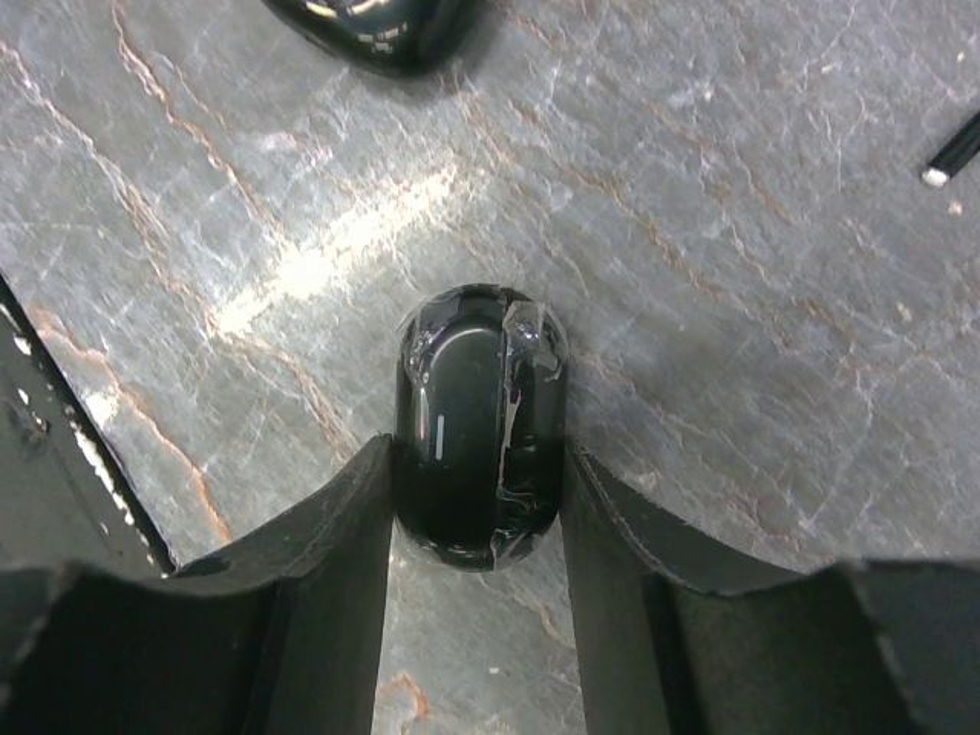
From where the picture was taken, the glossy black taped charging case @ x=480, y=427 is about 0.130m away.
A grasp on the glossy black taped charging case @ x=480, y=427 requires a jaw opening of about 0.039m.
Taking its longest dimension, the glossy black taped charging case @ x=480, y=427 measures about 0.065m.
